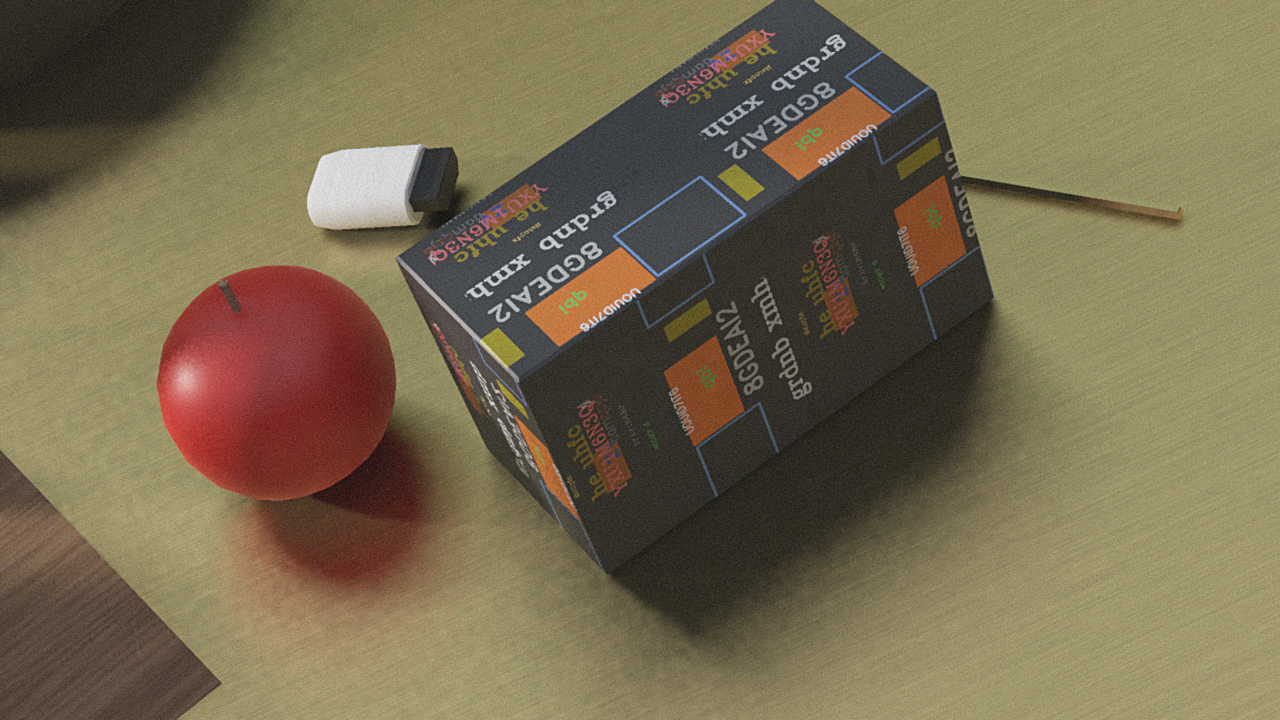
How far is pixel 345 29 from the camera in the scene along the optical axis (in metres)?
0.946

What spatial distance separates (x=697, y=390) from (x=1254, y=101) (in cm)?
18.2

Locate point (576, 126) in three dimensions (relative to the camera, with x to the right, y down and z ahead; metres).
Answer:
(-0.019, -0.068, 0.886)

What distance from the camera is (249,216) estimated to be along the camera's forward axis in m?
0.899

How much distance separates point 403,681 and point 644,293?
12.1 cm

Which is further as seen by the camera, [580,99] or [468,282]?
[580,99]

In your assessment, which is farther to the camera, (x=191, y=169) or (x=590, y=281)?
(x=191, y=169)

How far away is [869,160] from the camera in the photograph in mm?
741

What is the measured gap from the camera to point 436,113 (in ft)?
2.976

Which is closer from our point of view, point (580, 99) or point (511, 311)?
point (511, 311)

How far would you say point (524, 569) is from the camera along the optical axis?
2.551 feet

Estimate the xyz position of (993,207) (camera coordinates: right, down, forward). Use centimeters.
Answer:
(9.5, -4.1, 81.7)

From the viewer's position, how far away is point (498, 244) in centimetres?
74.7

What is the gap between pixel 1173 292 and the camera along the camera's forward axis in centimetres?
78.0

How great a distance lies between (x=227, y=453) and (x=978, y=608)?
0.198 meters

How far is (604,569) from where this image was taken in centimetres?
76.6

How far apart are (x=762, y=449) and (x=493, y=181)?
148 mm
